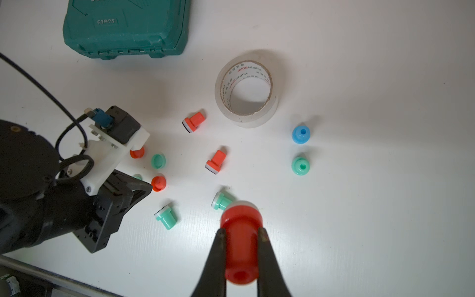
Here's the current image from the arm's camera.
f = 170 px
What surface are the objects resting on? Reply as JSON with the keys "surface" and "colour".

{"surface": "flat tabletop", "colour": "white"}

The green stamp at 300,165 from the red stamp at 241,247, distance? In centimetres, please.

18.8

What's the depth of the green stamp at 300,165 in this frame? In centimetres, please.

24.4

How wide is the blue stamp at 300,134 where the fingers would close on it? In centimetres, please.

2.6

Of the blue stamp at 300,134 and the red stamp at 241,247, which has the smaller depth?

red stamp

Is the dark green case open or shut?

The dark green case looks shut.

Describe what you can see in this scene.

Small red, green and blue pieces are scattered around a roll of tape, with a dark green case near the top edge. A gripper at the bottom has a red piece between its dark fingers. Another black device with a cable comes in from the left.

